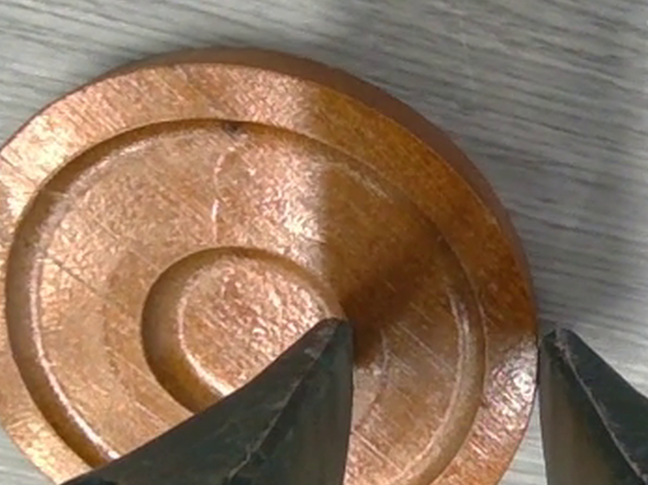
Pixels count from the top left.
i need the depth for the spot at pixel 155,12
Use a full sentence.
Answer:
As far as I can tell, the spot at pixel 155,12 is 0.141 m from the camera.
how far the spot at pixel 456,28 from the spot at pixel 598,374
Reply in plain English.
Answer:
Straight-line distance, the spot at pixel 456,28 to the spot at pixel 598,374: 0.060 m.
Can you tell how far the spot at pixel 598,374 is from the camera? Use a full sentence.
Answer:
From the viewpoint of this photo, the spot at pixel 598,374 is 0.109 m away.
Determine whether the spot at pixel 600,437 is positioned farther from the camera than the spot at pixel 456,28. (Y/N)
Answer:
N.
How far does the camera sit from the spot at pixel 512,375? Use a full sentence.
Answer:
The spot at pixel 512,375 lies at roughly 0.145 m from the camera.
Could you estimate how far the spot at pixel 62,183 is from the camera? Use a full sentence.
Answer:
The spot at pixel 62,183 sits 0.149 m from the camera.
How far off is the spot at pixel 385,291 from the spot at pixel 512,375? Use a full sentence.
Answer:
A string stretched from the spot at pixel 512,375 to the spot at pixel 385,291 would measure 0.028 m.
